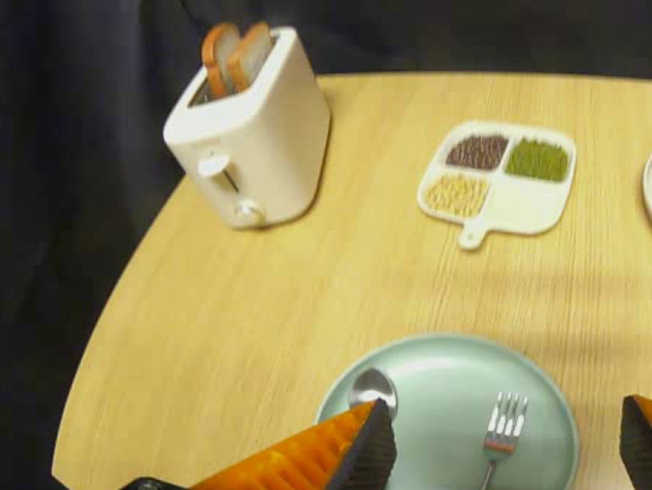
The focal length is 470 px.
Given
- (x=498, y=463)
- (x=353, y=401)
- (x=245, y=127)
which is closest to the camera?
(x=498, y=463)

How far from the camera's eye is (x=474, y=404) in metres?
0.355

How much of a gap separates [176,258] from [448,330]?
0.375 meters

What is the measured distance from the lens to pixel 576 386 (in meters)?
0.335

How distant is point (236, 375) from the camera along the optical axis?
1.517ft

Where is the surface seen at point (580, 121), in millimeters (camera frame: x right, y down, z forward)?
(327, -189, 535)

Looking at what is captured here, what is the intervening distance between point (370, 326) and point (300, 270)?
11.9 centimetres

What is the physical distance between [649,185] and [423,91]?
407 mm

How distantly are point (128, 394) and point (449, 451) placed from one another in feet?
1.217

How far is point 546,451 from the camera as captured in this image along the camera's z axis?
0.995 feet

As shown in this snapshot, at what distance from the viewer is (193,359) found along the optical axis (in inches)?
19.47

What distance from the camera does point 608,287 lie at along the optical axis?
0.377 m

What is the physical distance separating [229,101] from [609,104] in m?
0.501

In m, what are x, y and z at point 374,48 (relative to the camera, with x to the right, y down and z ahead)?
(0.066, -0.406, 0.793)

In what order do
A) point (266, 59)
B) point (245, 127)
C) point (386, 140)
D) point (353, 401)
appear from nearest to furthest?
point (353, 401) < point (245, 127) < point (266, 59) < point (386, 140)

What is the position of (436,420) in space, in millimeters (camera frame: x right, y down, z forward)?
(80, 167, 360)

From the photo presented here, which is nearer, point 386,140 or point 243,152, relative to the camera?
point 243,152

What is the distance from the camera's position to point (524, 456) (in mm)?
310

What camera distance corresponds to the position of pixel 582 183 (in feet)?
1.532

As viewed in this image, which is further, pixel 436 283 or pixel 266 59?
pixel 266 59

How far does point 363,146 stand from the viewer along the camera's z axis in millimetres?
645

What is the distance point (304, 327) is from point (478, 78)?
20.25 inches

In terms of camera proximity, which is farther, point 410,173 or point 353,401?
point 410,173
